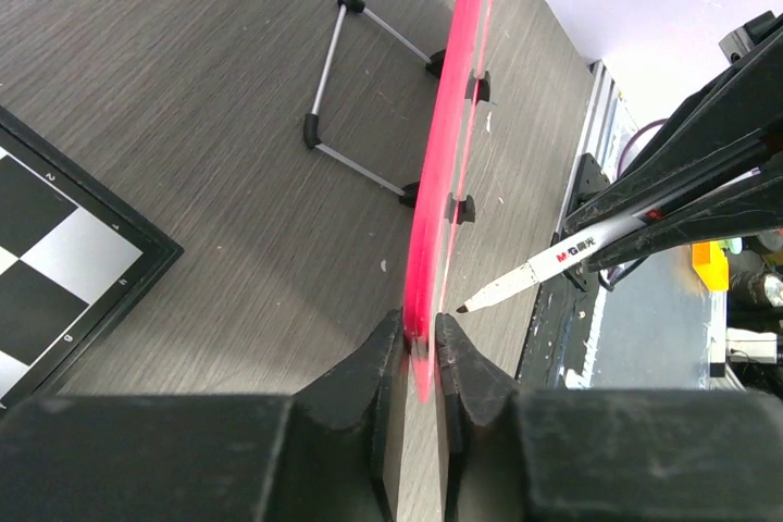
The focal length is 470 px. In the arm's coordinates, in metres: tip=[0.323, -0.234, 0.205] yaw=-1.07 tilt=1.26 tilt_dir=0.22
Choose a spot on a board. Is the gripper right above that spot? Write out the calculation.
Board: at (70, 256)
Going straight down, the gripper lands at: (219, 358)
Error right in the picture ≈ -0.084 m
Error up in the picture ≈ 0.044 m
Picture right, in the arm's axes = (cos(yaw), sin(yaw)) = (cos(-1.07), sin(-1.07)) = (0.480, -0.877)
Picture up, in the arm's axes = (-sin(yaw), cos(yaw)) = (0.877, 0.480)
Move = error right * picture right + error up * picture up = -0.084 * (0.480, -0.877) + 0.044 * (0.877, 0.480) = (-0.002, 0.095) m
New position = tip + move = (0.323, -0.234) + (-0.002, 0.095) = (0.321, -0.139) m
Distance to move = sqrt((-0.002)^2 + 0.095^2) = 0.095 m
Lined up (within 0.02 m)? 0.095 >= 0.02, so no
